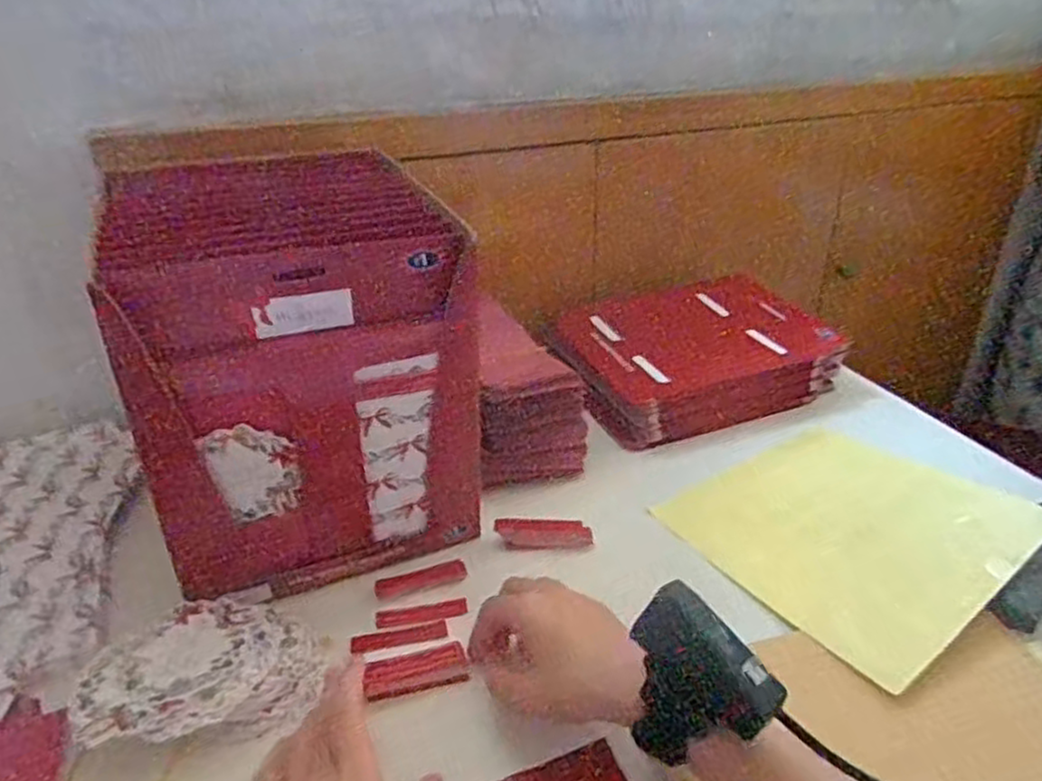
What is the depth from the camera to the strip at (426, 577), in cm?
50.8
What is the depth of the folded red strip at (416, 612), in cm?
48.6
